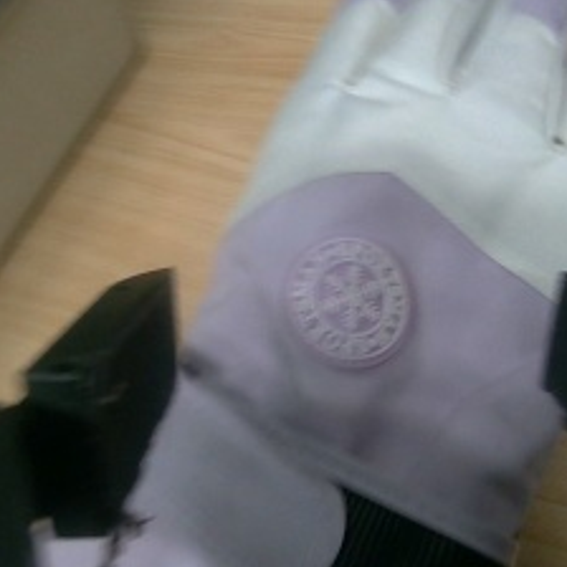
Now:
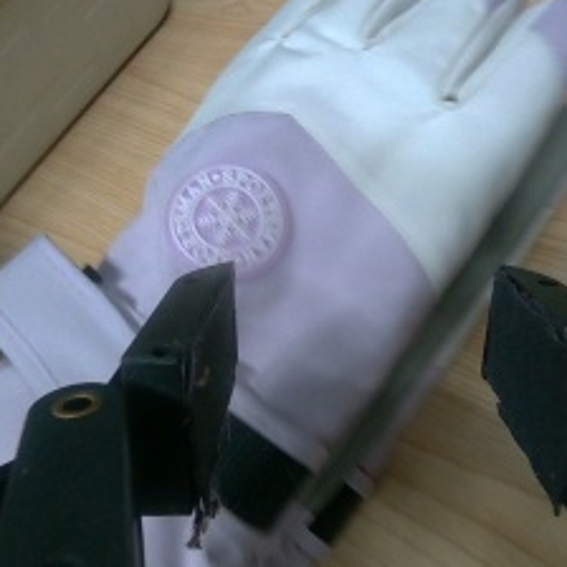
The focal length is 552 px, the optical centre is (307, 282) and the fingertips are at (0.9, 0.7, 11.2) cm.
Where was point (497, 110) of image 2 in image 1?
out of view
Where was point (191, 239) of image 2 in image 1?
[317, 327]
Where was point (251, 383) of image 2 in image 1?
[415, 478]
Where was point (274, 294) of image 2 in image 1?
[412, 373]
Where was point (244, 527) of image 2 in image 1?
out of view
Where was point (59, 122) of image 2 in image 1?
[37, 182]
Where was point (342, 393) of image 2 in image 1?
[528, 480]
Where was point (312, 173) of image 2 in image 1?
[426, 234]
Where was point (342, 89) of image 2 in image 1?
[440, 140]
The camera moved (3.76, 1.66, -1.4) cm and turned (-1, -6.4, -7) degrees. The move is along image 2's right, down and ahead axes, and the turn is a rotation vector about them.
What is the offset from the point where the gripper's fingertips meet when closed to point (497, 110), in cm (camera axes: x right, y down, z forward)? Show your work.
Match in image 1: out of view, so can't triangulate
Depth ≈ 12.4 cm
Right of the camera = (x - centre x) × depth / focal length = (497 - 307) × 12.4 / 552 = 4.3 cm
Down from the camera = (y - centre y) × depth / focal length = (110 - 282) × 12.4 / 552 = -3.9 cm
From the fingertips = (right, down, depth) - fingertips = (4.3, -3.9, 12.4) - (0.9, 0.7, 11.2) = (3.4, -4.6, 1.2) cm
Between the fingers? no
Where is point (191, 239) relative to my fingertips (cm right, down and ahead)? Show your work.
Match in image 1: (317, 327)
Lens distortion: small
Without the rotation = (317, 327) rotated by (1, 6.4, 7) degrees = (374, 322)
Parallax in x = 374 - 191 = 183 px
Pixels from centre = 374 - 307 = 67 px
Depth = (focal length × move right - pixels from centre × move ahead) / parallax = (552 × 3.76 - 67 × (-1.4)) / 183 = (2075.52 - (-93.8)) / 183 = 2169.32 / 183 = 11.9 cm
Right of the camera = (x - centre x) × depth / focal length = (191 - 307) × 11.9 / 552 = -2.5 cm
Down from the camera = (y - centre y) × depth / focal length = (239 - 282) × 11.9 / 552 = -0.9 cm
From the fingertips = (right, down, depth) - fingertips = (-2.5, -0.9, 11.9) - (0.9, 0.7, 11.2) = (-3.4, -1.6, 0.7) cm
Between the fingers? maybe
